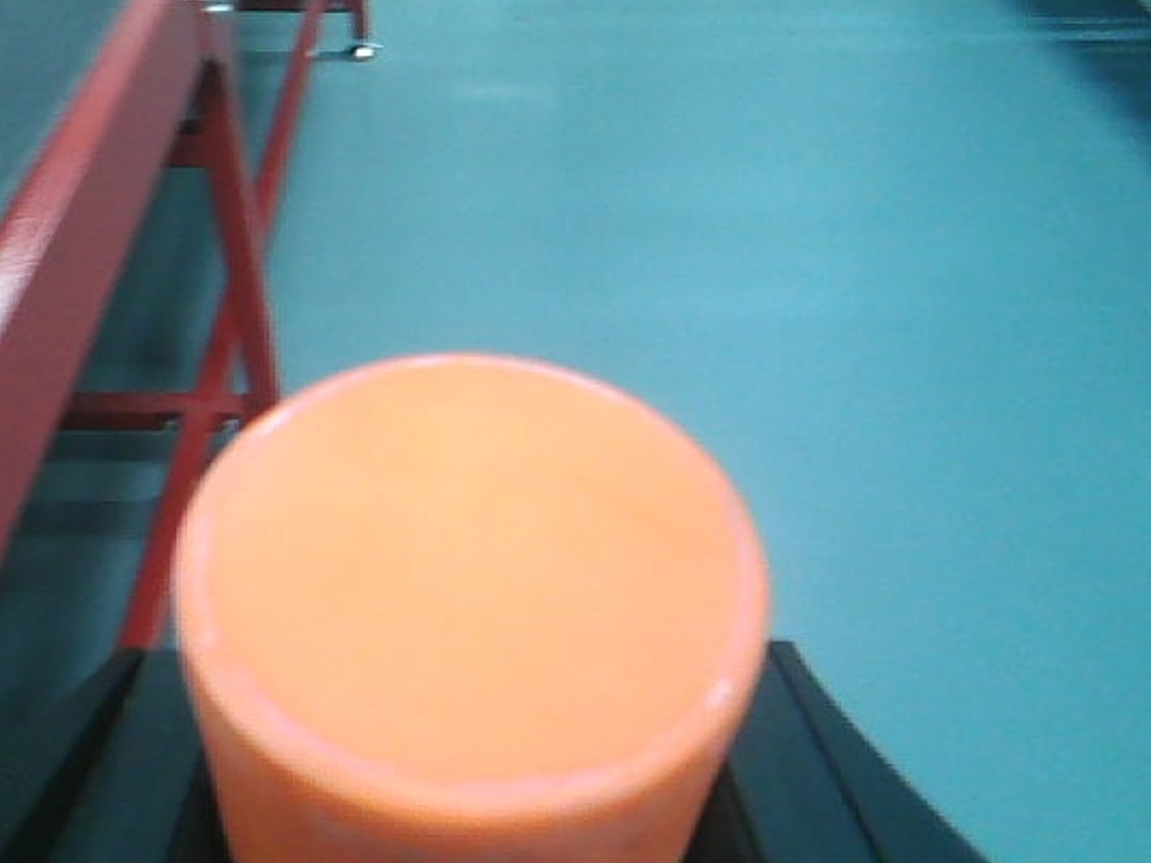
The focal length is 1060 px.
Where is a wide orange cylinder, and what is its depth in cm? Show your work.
Pixel: (474, 586)
Edge pixels: (186, 665), (758, 665)
Span in the image = 758 − 186 = 572 px
Actual span ≈ 4.8 cm
Distance = focal length × actual span ÷ span in the image = 1060 × 4.8 ÷ 572 = 8.9 cm
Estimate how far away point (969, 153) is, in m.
2.12
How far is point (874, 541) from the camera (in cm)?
145.6
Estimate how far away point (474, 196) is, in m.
2.06
